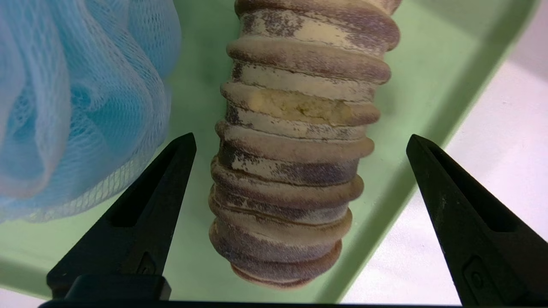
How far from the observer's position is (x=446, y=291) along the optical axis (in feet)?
0.617

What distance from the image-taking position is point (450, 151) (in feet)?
0.512

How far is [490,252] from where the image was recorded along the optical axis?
0.068 metres

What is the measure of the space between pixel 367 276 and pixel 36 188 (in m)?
0.178

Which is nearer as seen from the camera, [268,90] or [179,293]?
[268,90]

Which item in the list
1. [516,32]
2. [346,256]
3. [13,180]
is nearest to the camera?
[13,180]

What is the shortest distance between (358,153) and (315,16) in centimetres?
5.3

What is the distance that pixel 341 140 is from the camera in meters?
0.106

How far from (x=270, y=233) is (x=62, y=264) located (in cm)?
7.0

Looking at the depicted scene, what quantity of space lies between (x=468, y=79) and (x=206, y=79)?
5.15 inches

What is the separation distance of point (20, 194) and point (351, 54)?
0.104 metres

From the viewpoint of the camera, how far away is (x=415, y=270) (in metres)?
0.181

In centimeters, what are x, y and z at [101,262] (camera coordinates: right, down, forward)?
(-4.0, 2.4, 6.3)

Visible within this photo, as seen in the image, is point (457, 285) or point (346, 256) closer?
point (457, 285)

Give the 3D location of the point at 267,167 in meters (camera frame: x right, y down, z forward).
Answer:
(-0.003, 0.004, 0.106)

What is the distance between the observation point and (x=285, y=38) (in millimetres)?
92

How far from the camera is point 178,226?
0.531 feet

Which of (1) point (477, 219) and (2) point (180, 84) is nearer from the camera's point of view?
(1) point (477, 219)

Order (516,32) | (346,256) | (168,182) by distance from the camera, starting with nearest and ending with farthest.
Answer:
(168,182)
(516,32)
(346,256)

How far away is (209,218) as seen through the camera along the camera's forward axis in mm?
161

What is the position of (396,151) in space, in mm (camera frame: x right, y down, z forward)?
(66, -2, 152)

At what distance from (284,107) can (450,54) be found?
0.321 feet

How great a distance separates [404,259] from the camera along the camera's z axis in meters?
0.178
